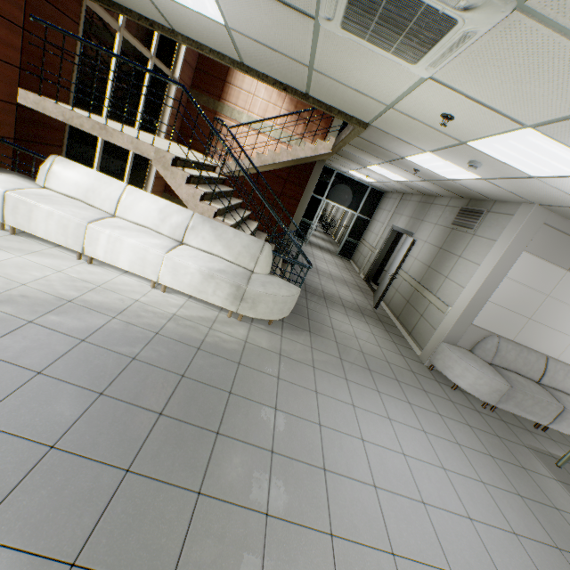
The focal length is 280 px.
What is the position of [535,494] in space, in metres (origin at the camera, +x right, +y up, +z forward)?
(2.96, -2.48, 3.37)

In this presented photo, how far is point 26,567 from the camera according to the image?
1.36 meters

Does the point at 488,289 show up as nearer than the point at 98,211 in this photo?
No

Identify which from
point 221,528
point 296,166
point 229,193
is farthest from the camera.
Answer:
point 296,166

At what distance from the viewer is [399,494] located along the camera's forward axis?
260cm

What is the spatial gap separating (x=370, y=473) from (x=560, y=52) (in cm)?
334

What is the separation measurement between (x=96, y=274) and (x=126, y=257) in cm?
45

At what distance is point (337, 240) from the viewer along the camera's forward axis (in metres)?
17.3

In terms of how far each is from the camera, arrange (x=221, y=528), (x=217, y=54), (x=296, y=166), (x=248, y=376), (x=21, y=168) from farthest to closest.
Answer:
(x=296, y=166), (x=21, y=168), (x=217, y=54), (x=248, y=376), (x=221, y=528)

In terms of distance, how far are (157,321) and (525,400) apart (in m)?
5.88

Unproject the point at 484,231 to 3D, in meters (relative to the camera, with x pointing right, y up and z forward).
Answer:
(3.82, 1.03, 5.45)

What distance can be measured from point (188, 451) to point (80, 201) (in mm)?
4027

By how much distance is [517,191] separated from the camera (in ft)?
14.3

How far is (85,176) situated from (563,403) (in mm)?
8589

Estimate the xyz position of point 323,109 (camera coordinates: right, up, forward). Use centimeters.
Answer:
(57, 260, 421)

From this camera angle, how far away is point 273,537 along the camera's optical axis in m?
1.89

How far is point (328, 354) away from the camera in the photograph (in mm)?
4434

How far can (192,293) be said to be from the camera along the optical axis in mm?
4066

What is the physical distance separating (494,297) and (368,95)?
4110 millimetres

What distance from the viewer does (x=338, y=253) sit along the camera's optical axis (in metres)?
13.0

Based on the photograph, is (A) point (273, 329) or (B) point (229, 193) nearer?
(A) point (273, 329)

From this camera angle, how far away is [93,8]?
510 centimetres

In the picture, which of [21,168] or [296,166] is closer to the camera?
[21,168]
